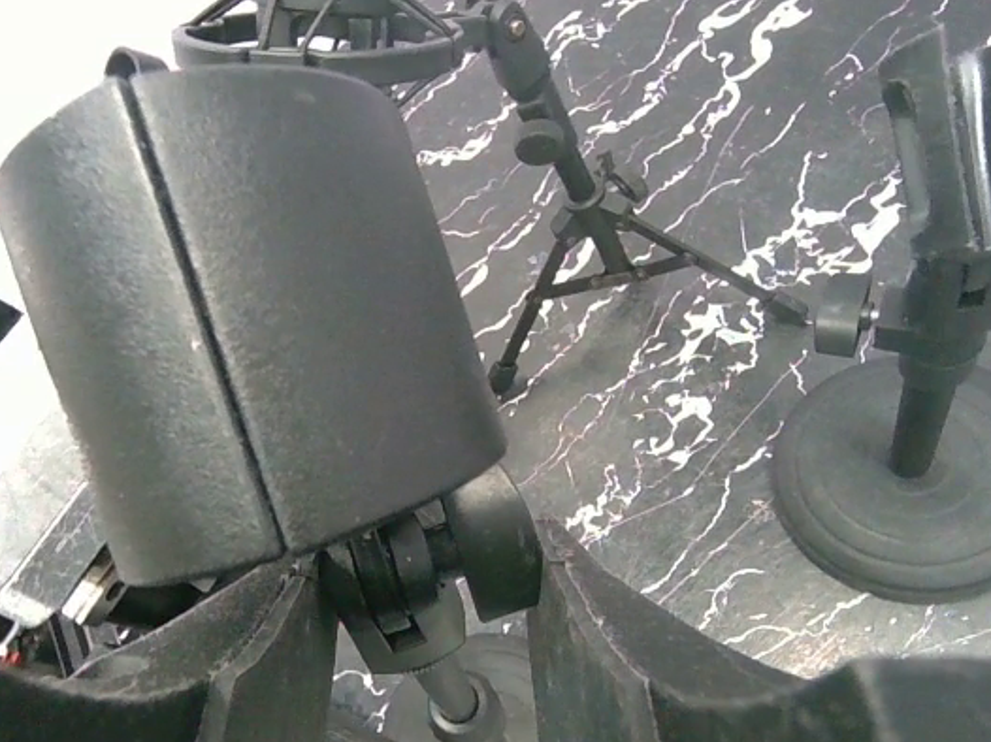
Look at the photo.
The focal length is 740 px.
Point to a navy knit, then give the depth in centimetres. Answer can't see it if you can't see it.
can't see it
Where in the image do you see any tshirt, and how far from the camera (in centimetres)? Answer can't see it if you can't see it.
can't see it
